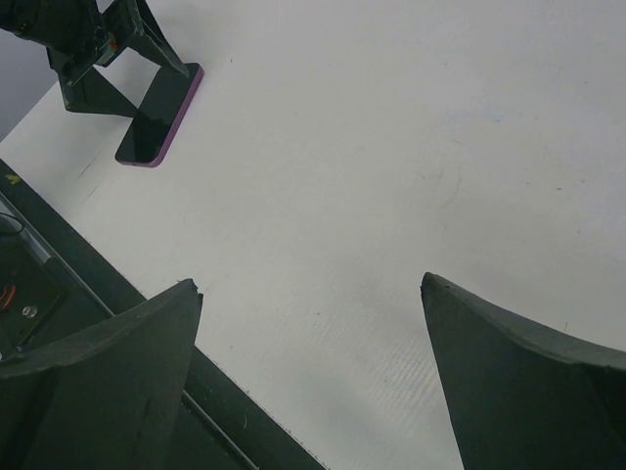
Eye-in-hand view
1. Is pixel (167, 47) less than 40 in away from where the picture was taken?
Yes
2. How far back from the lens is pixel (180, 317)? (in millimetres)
127 mm
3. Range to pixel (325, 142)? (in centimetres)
37.1 cm
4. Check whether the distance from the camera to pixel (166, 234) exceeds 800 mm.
No
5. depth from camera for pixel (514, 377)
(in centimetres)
8.2 cm
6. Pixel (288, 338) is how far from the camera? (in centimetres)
30.3 cm
